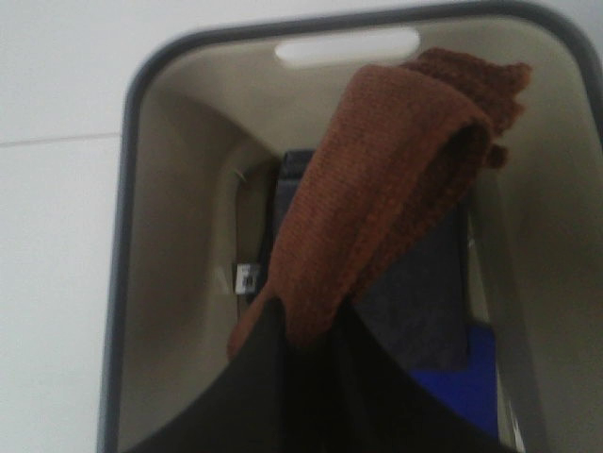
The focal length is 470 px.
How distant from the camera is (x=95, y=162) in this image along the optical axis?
0.50m

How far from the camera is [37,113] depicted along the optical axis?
522 millimetres

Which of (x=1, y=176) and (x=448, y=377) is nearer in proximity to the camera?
(x=448, y=377)

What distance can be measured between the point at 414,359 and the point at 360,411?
28.2 cm

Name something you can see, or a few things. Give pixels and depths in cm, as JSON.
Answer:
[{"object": "folded brown towel", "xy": [386, 198], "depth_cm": 10.4}]

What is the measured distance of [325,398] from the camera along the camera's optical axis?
10.4cm

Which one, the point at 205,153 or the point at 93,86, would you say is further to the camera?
the point at 93,86

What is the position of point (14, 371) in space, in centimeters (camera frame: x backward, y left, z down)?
(-44.3, 26.7, 15.0)

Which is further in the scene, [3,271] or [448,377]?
[3,271]

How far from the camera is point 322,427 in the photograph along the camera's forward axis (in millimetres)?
106

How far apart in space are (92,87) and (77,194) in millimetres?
123

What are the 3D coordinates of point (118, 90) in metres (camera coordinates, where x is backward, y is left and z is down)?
(-0.518, 0.200, -0.131)

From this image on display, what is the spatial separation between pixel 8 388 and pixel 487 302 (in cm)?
43.4

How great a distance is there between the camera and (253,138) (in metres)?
0.39

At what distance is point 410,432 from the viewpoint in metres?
0.06

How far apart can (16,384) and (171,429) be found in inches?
18.31

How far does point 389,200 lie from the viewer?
0.342 feet

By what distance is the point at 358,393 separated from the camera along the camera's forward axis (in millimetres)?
76
